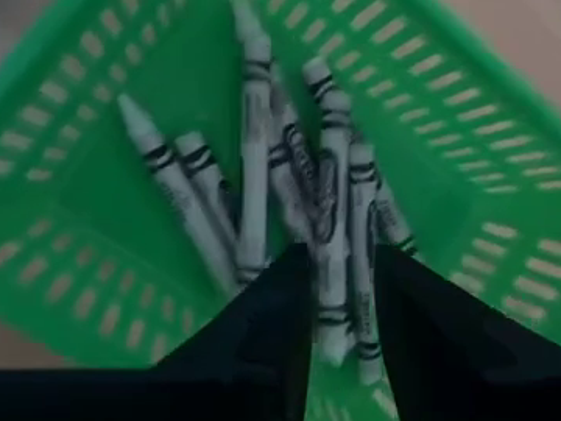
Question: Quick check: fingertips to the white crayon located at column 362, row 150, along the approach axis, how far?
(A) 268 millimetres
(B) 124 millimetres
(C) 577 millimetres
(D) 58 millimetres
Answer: D

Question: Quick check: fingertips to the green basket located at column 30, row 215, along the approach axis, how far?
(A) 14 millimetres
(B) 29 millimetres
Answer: B

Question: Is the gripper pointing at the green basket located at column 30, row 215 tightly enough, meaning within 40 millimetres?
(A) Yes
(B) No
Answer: B

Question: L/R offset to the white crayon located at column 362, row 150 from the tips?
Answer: 10 millimetres right

